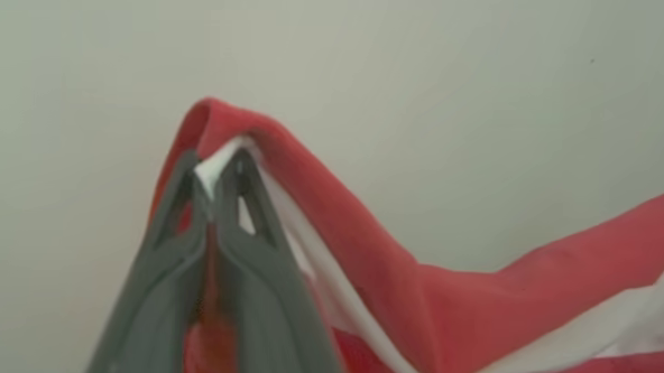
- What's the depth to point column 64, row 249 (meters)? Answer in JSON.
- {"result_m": 0.258}
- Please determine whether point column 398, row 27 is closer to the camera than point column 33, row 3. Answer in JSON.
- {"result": false}
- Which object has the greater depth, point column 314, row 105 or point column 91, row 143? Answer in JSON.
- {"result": "point column 314, row 105"}
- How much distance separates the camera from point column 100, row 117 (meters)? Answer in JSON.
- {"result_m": 0.244}
